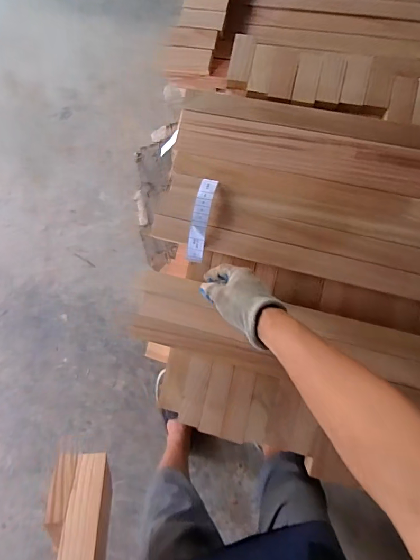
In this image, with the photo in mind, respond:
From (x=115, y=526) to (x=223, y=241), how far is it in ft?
3.457

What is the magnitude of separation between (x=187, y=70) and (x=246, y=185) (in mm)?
338

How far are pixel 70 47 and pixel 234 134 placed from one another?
0.939 metres

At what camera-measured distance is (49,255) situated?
3.974ft

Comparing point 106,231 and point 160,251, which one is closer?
point 160,251

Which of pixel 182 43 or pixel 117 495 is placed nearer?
pixel 182 43

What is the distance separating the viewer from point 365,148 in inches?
24.65

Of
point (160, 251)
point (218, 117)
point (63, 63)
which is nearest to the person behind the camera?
point (218, 117)

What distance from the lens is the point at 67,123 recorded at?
46.51 inches

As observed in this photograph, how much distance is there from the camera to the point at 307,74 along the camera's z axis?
67.1 centimetres

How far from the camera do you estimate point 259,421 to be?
0.705 metres

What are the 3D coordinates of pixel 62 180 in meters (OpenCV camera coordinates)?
(-0.525, -0.358, 1.221)

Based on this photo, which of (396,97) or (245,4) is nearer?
(396,97)

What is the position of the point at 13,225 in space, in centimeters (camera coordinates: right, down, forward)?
(-69.0, -19.5, 121.1)

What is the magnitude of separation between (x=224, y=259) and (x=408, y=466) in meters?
0.447

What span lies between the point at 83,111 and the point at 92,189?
0.268 m

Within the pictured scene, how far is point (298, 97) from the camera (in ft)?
2.214

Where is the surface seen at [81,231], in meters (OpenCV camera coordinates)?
(-0.442, -0.170, 1.204)

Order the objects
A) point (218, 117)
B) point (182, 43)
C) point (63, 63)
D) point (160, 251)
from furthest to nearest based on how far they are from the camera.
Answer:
point (63, 63), point (160, 251), point (182, 43), point (218, 117)

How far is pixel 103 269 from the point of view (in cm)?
120.0

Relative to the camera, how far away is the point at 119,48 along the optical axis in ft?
3.979

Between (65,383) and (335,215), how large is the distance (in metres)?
0.997

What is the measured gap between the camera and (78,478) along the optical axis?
60.1cm
